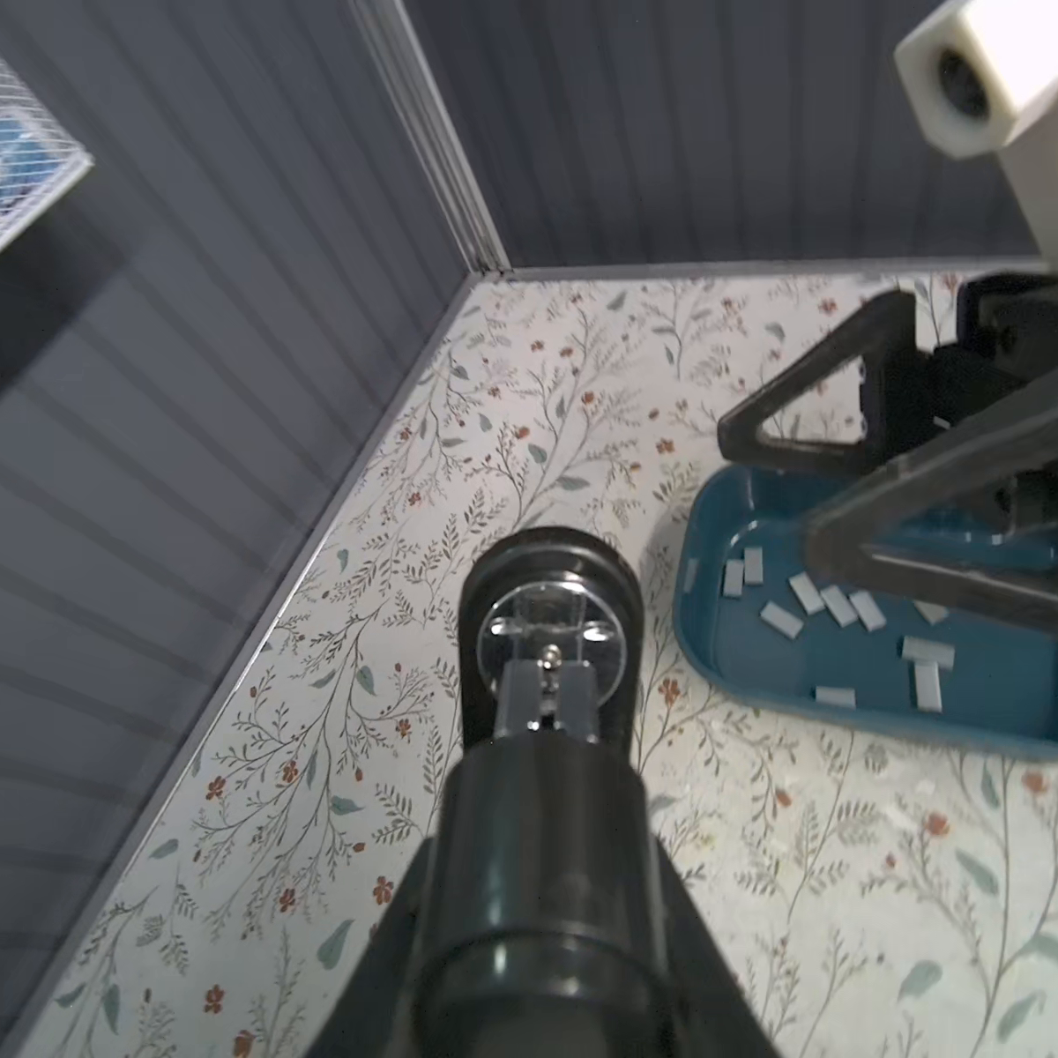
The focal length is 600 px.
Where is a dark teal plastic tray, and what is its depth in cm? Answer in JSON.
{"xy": [1036, 696], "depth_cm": 35.1}
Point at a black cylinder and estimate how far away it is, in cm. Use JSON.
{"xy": [542, 975], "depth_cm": 5.5}
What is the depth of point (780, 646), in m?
0.409
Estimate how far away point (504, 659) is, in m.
0.108
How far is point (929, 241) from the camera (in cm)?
58.0
